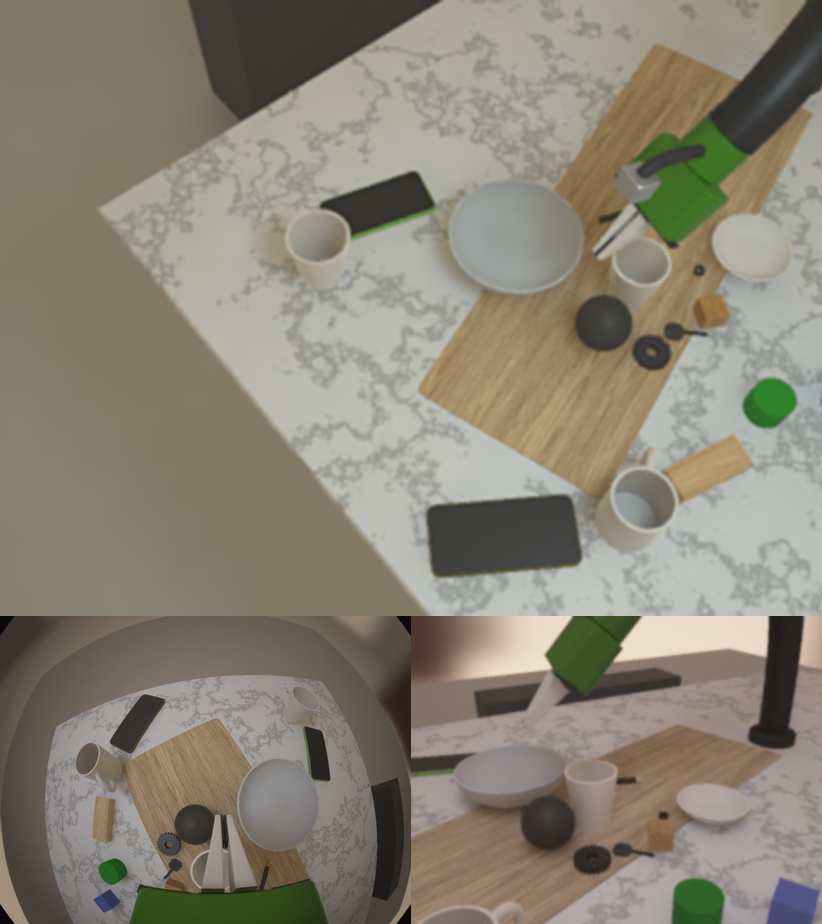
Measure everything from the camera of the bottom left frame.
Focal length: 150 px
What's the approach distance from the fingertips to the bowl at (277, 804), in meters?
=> 0.124
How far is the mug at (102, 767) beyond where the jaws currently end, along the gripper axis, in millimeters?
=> 106
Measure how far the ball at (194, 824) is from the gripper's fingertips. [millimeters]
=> 88
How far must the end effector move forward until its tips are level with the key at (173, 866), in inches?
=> 1.6
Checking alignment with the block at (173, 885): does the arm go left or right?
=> left
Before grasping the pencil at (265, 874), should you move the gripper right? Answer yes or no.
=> yes
